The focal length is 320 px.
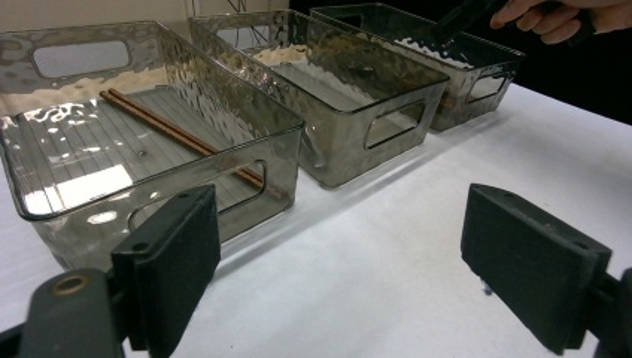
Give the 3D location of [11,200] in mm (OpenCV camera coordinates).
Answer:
(-222, 15, 234)

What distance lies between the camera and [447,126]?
0.377 meters

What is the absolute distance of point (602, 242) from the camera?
271 mm

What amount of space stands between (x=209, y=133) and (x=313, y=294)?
199 mm

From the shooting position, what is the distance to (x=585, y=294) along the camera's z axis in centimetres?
6.1

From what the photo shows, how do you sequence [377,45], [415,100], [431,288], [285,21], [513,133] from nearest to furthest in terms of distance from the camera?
[431,288]
[415,100]
[377,45]
[513,133]
[285,21]

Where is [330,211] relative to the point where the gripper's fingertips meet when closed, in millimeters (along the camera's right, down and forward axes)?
(2, 18, 151)

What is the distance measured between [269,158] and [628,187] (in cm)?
38.7

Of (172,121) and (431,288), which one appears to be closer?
(431,288)

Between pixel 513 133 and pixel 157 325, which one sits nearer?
pixel 157 325

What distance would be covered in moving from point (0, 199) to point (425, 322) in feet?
1.010

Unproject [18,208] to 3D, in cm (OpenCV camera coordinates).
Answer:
(-12.5, 1.2, 13.5)

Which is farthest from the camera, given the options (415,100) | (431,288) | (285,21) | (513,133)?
(285,21)

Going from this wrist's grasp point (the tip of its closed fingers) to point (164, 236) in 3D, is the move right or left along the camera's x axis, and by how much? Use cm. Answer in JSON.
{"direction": "left", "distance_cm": 4.2}

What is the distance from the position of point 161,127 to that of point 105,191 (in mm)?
89

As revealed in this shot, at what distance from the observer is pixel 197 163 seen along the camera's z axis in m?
0.171

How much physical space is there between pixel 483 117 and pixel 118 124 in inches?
17.25

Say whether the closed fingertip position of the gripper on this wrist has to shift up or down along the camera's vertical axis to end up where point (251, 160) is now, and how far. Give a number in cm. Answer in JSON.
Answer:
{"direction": "up", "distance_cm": 1.9}

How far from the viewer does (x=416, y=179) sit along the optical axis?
30.9 cm

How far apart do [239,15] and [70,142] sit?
0.803 feet

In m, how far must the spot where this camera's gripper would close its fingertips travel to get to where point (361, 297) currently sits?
0.117

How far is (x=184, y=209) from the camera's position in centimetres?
8.2

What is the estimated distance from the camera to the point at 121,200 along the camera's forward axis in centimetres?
15.4

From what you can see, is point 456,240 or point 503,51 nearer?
point 456,240

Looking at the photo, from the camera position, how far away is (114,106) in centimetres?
34.5

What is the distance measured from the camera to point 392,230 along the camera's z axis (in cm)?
25.6

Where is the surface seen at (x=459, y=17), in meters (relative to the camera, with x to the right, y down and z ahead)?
(0.157, -0.177, 0.351)
